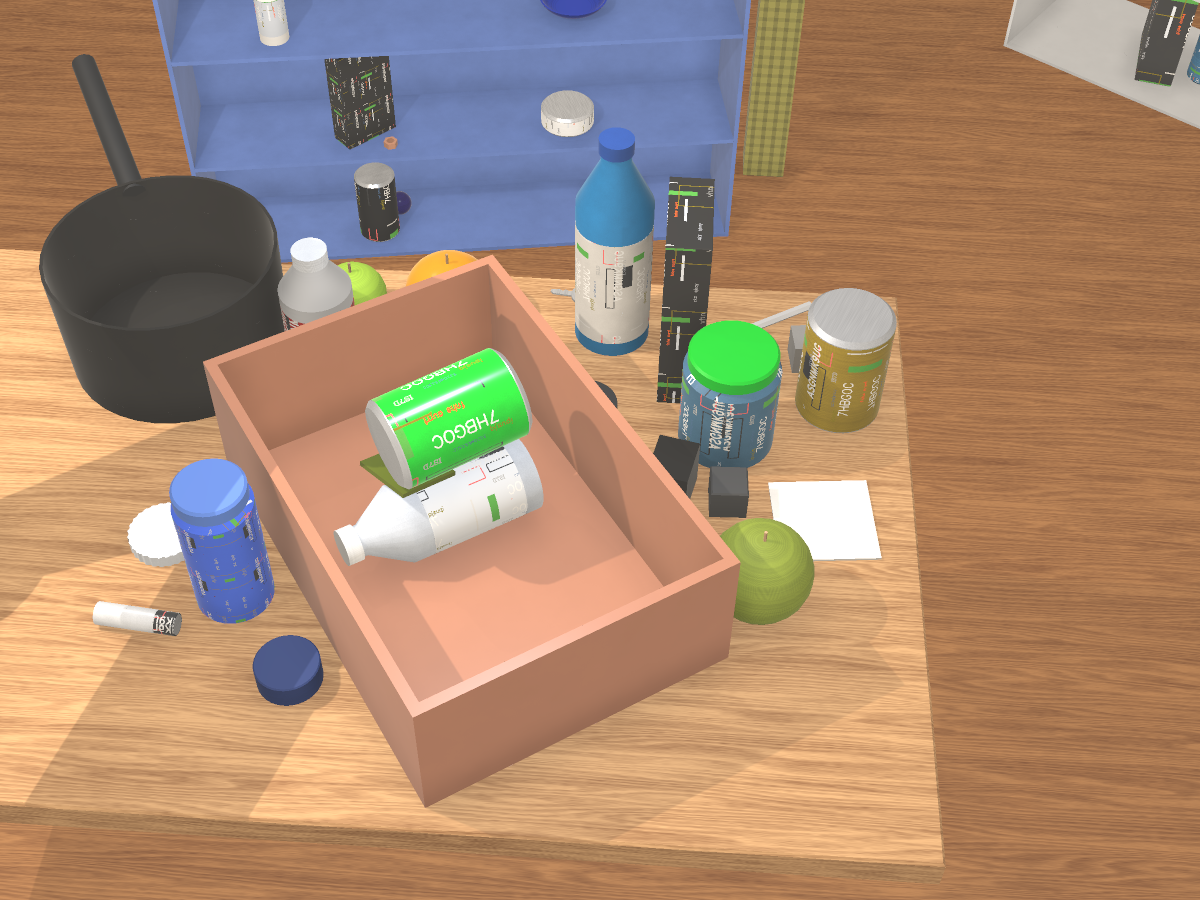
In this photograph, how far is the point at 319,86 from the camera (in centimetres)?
260.1

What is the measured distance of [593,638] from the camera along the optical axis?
110.8 cm

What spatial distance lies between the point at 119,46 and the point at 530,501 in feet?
7.01

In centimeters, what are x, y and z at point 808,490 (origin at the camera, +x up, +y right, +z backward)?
(-3.4, 17.5, -134.4)

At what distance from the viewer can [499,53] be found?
2591 millimetres

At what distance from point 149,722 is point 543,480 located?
373mm

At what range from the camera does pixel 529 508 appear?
1.29m

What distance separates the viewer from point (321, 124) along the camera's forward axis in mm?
2576

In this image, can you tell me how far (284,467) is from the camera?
135.2 cm

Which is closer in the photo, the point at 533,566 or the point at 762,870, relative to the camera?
the point at 762,870

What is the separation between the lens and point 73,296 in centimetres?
142.9

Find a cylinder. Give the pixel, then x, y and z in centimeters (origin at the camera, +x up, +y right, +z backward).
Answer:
(288, 670), at (-16.5, -23.3, -119.4)

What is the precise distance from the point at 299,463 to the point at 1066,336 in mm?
1584

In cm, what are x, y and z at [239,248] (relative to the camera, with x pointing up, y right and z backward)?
(18.6, -33.3, -147.5)

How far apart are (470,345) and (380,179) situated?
1.27 m

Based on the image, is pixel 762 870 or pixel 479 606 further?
pixel 479 606

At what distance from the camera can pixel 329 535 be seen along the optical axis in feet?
4.28

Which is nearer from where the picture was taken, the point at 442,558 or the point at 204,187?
the point at 442,558
